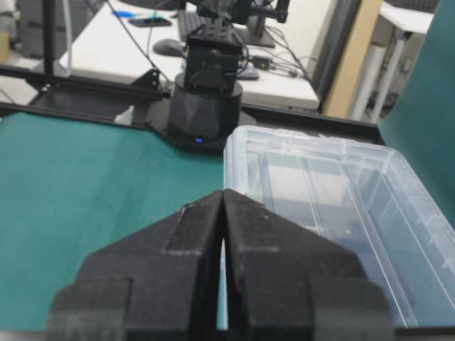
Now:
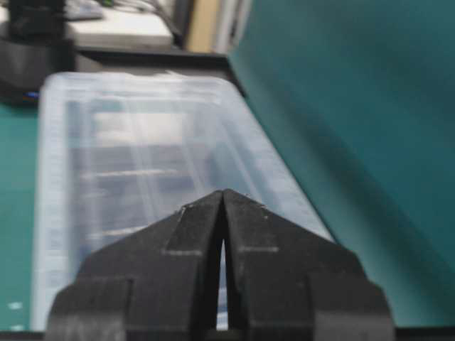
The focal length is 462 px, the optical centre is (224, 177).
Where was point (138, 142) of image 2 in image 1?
[300, 198]
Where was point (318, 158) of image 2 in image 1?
out of view
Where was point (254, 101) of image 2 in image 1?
hidden
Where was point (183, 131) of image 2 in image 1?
[344, 194]
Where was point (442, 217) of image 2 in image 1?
out of view
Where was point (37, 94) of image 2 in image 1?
[203, 141]
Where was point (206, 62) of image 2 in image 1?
[355, 130]
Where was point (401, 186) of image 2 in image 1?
out of view
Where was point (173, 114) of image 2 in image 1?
[338, 176]
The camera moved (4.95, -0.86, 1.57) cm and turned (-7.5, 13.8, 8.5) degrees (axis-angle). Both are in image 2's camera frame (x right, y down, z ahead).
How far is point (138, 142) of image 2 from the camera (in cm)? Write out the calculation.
Same point in image 1: (300, 198)
Lens distortion: small
Without the rotation = (300, 198) rotated by (7.5, -13.8, -8.5) degrees = (186, 134)
Shift in x = 186 - 138 = 48 px
Pixels from centre = 186 - 224 = -38 px
Depth = (focal length * move right - pixels from centre * move ahead) / shift = (462 * 4.95 - (-38) * 1.57) / 48 = (2286.9 - (-59.66)) / 48 = 2346.56 / 48 = 48.9 cm
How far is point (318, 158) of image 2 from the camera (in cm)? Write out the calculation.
Same point in image 1: out of view, so can't triangulate
Depth ~ 66.1 cm
